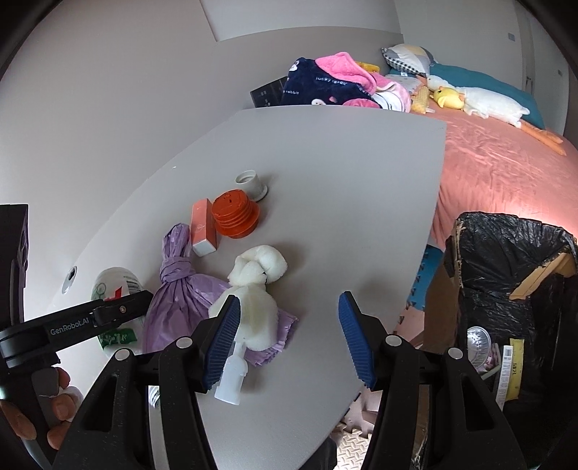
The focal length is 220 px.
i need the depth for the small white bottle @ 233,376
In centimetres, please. 11.3 centimetres.
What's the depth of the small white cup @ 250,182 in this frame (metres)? 0.217 metres.
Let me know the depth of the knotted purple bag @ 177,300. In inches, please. 6.2 inches.
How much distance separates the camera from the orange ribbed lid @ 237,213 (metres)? 0.185 metres.
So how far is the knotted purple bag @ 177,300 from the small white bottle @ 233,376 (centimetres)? 7.9 centimetres.
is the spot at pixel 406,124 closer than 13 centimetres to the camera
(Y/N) N.
